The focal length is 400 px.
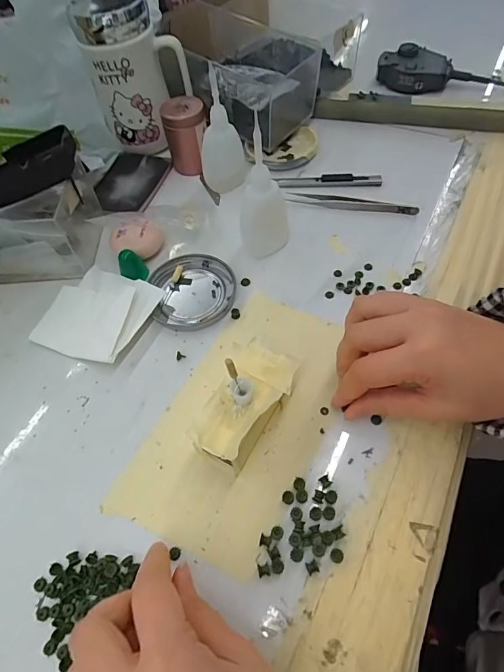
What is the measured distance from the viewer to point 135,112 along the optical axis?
0.426 m

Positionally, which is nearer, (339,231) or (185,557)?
(185,557)

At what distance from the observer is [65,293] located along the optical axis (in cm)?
35.6

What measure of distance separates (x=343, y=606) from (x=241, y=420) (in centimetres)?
11.8

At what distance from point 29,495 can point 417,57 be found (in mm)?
611

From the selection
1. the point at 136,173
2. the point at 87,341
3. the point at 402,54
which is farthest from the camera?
the point at 402,54

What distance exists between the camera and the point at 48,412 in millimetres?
303

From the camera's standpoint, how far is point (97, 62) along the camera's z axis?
387 millimetres

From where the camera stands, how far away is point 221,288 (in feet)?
1.158

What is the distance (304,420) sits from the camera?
0.284 metres

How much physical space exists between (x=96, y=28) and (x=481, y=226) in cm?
40.2

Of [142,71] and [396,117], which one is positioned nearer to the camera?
[142,71]

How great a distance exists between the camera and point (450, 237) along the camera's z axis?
36.2 cm

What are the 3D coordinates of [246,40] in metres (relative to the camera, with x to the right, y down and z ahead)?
(-0.007, -0.380, 0.512)

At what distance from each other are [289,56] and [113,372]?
15.23 inches

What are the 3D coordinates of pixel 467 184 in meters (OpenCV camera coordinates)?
(0.215, -0.151, 0.397)

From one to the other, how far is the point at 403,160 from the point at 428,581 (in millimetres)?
443

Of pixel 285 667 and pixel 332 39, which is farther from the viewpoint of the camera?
pixel 332 39

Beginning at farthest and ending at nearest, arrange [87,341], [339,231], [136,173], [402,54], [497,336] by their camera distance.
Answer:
[402,54], [136,173], [339,231], [87,341], [497,336]

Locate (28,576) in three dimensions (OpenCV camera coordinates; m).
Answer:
(-0.136, 0.147, 0.243)

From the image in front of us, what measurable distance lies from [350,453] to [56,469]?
0.670 ft

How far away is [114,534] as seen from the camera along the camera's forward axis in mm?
252

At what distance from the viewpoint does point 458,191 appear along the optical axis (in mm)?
397
